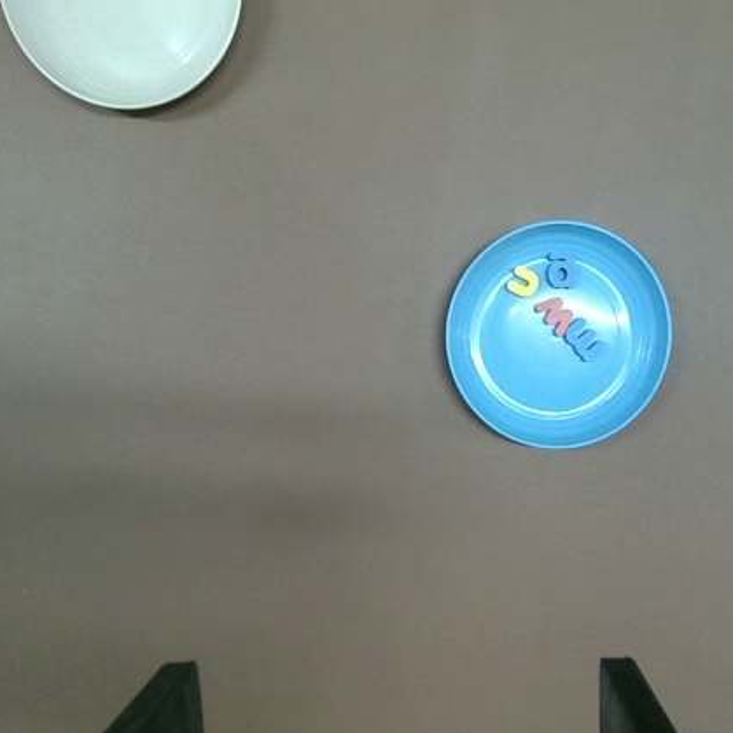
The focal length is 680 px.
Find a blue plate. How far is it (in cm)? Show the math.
Position in the image: (557, 319)
Edges: (558, 221), (558, 446)
Size in the image = 446 − 221 = 225 px
Physical size ≈ 19.7 cm
Depth = focal length × physical size / size in the image = 680 × 19.7 / 225 = 59.5 cm
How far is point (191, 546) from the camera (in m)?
0.636
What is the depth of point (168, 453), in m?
0.624
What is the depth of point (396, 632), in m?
0.648
